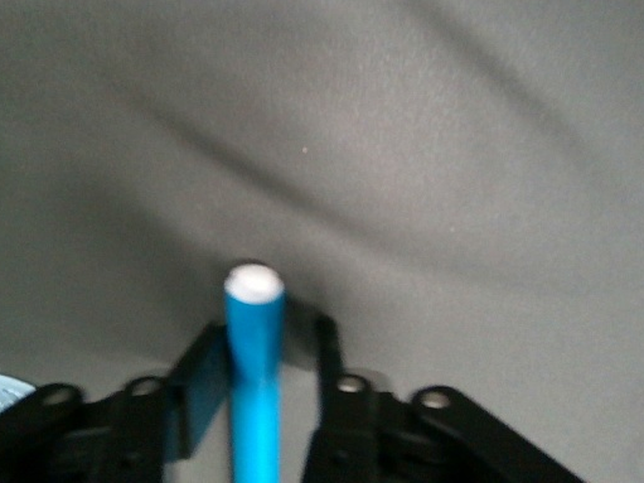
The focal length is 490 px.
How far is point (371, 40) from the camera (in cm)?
13.3
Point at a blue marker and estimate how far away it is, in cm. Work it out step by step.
Pixel: (255, 384)
Endpoints: (232, 373), (279, 373)
Apparent size = 279 - 232 = 47 px
True size ~ 1.4 cm
Distance from the camera = focal length * true size / apparent size = 490 * 1.4 / 47 = 14.6 cm
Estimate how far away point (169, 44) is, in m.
0.130
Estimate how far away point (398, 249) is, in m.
0.153
